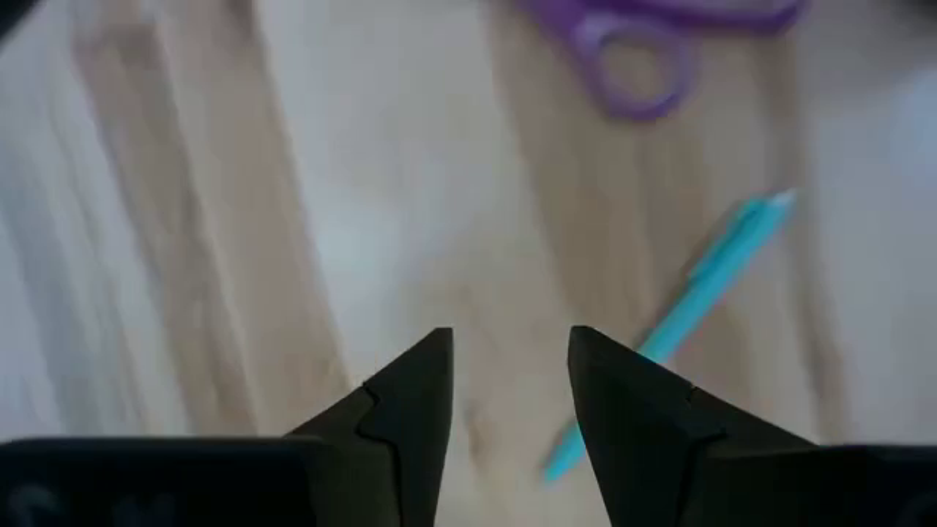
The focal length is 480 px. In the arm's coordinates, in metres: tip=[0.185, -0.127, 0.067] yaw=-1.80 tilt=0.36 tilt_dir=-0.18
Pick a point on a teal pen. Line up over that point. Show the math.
Teal pen: pixel (687, 316)
Going straight down, the gripper lands at: (501, 318)
Gap right in the image ≈ 0.072 m
Gap up in the image ≈ 0.000 m
Image right, in the arm's axes = (cos(yaw), sin(yaw)) = (cos(-1.80), sin(-1.80)) = (-0.227, -0.974)
Image up, in the arm's axes = (-sin(yaw), cos(yaw)) = (0.974, -0.227)
Move = gap right · image right + gap up · image up = 0.072 · (-0.227, -0.974) + 0.000 · (0.974, -0.227) = (-0.016, -0.070) m
Goal = tip + move = (0.185, -0.127) + (-0.016, -0.070) = (0.169, -0.197) m
Distance to move = √((-0.016)² + (-0.070)²) = 0.072 m
Lined up already (within 0.02 m)? 0.072 ≥ 0.02, so no
